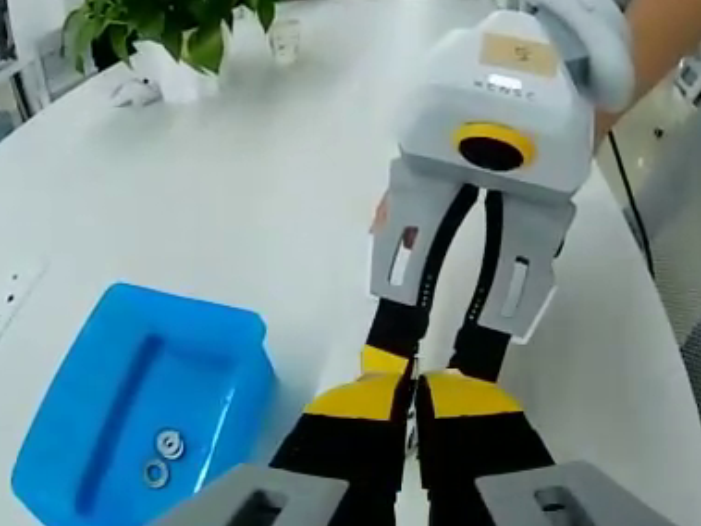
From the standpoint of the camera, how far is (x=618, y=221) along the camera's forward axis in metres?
0.31

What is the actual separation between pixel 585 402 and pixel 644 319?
0.301 ft

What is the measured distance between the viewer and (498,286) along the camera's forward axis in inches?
6.15

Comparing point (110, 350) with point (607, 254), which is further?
point (607, 254)

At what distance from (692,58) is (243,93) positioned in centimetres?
248.5

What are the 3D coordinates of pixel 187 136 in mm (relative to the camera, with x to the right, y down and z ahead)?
(-237, -169, 502)

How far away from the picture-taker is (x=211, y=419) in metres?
0.22

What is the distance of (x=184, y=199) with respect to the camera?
15.41 inches

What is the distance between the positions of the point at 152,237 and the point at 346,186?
20.2cm

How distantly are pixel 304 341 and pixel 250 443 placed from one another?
0.265 feet

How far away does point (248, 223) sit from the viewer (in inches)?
13.99

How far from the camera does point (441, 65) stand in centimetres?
10.5

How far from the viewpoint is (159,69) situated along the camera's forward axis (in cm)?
55.7

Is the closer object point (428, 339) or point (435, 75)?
point (435, 75)

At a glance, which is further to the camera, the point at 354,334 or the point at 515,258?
the point at 354,334

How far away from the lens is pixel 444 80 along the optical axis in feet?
0.34

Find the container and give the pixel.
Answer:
[89,391]

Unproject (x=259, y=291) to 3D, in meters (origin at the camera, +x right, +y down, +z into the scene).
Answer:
(-0.070, 0.023, 0.295)
